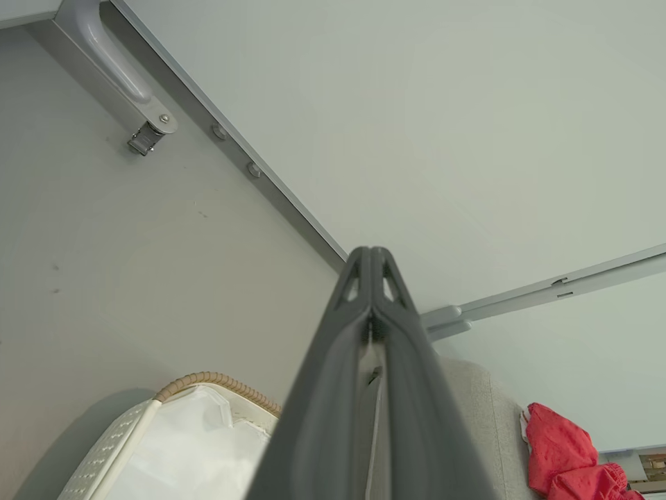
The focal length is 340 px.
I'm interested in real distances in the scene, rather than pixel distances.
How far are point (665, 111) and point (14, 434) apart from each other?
2.955 feet

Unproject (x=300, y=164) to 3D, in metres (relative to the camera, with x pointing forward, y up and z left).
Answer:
(0.692, 0.168, 0.062)

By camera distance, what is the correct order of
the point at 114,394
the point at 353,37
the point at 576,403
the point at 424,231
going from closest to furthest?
1. the point at 114,394
2. the point at 353,37
3. the point at 424,231
4. the point at 576,403

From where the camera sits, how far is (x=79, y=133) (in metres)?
0.486

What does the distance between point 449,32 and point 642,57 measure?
27.1 centimetres

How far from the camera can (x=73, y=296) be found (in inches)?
16.23

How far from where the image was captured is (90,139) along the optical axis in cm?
49.5

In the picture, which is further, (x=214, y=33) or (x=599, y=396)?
(x=599, y=396)

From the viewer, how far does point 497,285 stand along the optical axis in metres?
0.738

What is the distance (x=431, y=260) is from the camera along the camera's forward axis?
748 millimetres

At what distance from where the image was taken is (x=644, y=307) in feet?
2.187

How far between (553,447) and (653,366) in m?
0.525

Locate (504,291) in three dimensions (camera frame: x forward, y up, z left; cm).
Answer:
(74.6, -9.4, -38.8)

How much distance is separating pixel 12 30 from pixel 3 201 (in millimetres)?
247

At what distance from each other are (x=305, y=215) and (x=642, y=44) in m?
0.626

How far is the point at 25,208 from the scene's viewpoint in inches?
15.98

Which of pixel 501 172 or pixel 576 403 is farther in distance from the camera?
pixel 576 403

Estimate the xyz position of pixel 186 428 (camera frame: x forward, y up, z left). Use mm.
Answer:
(401, -209, 171)

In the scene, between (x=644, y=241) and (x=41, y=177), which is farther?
(x=644, y=241)

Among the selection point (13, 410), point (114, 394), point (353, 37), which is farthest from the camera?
point (353, 37)

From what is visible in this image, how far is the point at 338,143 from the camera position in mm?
644

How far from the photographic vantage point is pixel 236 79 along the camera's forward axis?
62.0 cm

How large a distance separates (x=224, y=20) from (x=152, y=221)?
0.338 meters
